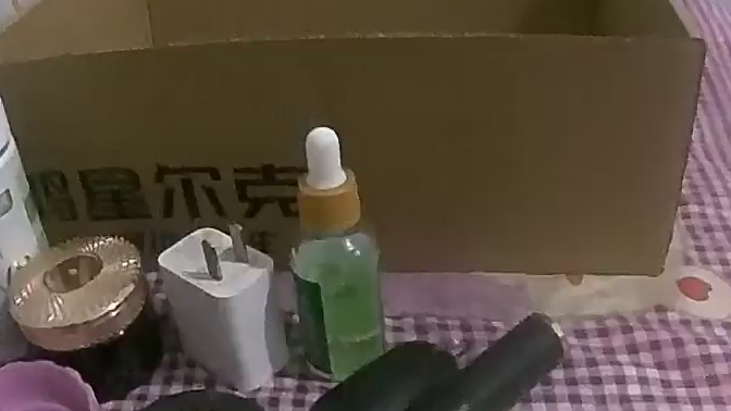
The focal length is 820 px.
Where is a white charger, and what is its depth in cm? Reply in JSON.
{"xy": [228, 307], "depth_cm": 27.0}
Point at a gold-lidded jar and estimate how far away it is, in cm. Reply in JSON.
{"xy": [82, 290], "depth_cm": 27.6}
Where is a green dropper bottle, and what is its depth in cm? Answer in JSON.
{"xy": [334, 279], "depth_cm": 27.1}
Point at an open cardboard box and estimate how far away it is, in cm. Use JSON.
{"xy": [457, 149], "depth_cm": 30.6}
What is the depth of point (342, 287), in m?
0.274
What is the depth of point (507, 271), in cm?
34.6
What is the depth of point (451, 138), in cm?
30.3
